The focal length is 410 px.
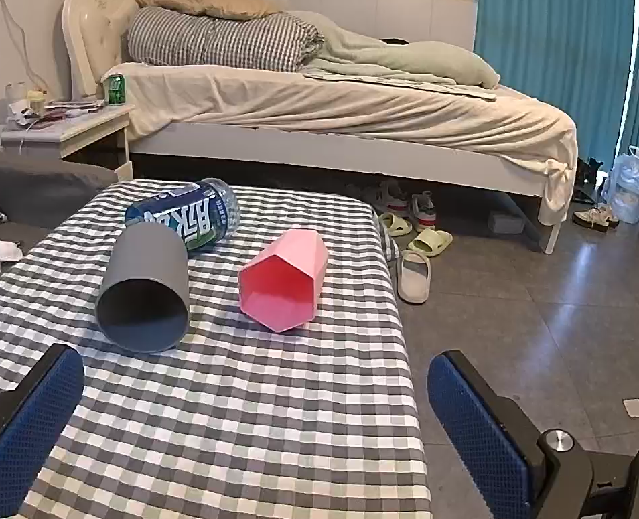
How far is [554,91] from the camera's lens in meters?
2.741

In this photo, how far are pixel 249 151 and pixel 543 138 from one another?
116.6 cm

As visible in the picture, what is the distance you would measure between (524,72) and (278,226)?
3087mm

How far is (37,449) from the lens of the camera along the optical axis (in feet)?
0.226

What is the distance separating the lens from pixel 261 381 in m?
0.287

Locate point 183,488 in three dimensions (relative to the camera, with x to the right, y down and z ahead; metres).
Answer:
(-0.073, 0.134, 0.202)

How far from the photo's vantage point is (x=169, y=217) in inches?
14.75

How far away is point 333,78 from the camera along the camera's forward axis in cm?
144.7

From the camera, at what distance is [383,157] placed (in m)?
1.505

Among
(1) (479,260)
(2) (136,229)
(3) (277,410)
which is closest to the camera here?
(3) (277,410)

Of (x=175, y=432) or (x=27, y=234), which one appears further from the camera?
(x=27, y=234)

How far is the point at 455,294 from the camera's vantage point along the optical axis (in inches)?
52.83

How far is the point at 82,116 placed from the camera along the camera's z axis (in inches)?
45.15

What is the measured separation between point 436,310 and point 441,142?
24.95 inches

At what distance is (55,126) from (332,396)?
3.956ft

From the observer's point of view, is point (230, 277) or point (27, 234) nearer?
point (230, 277)

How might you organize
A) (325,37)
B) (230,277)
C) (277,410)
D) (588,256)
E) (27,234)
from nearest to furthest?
1. (277,410)
2. (230,277)
3. (27,234)
4. (588,256)
5. (325,37)

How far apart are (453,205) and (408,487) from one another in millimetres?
1875

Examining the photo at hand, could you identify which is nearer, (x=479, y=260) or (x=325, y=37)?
(x=479, y=260)

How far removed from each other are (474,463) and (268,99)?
5.014ft

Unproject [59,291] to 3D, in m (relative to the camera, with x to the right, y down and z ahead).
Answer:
(-0.243, 0.035, 0.334)

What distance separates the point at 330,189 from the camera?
181.0 cm

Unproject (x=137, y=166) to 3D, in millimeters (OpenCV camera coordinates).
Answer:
(-786, -403, 1641)
